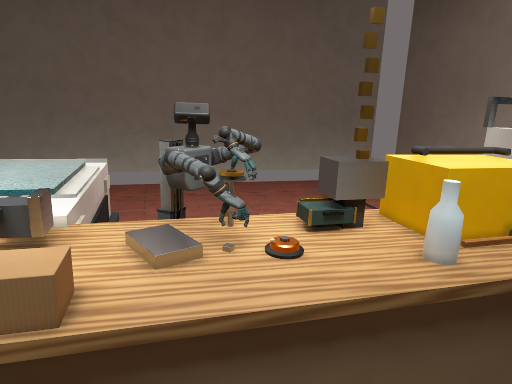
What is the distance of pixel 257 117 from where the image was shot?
812.3cm

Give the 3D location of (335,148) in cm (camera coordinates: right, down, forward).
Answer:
(198.4, -108.5, 884.8)

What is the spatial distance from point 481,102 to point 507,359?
5383 mm

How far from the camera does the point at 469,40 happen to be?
18.982 ft

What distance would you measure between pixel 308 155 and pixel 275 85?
185.4 cm

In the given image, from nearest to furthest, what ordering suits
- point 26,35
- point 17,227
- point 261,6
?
point 17,227 → point 26,35 → point 261,6

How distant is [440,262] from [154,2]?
7.486 meters

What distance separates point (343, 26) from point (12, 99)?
279.88 inches

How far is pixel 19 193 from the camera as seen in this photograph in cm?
174.6

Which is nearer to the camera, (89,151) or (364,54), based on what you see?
(89,151)

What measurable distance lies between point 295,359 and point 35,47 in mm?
7713

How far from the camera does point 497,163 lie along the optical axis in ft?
5.385

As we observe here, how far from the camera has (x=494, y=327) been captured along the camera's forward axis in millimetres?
1305

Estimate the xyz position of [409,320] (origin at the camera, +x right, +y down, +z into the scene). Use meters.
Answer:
(0.511, 0.428, 1.180)

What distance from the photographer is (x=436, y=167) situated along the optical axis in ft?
4.930

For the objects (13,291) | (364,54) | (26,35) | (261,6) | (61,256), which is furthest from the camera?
(364,54)

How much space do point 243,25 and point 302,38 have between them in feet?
4.530

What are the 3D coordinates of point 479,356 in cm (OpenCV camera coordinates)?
(83.2, 61.2, 131.9)

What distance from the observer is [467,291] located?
1.152 m

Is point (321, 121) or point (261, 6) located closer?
point (261, 6)

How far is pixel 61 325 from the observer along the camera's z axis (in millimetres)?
862

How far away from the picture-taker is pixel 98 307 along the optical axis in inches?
37.12

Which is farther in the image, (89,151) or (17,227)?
(89,151)
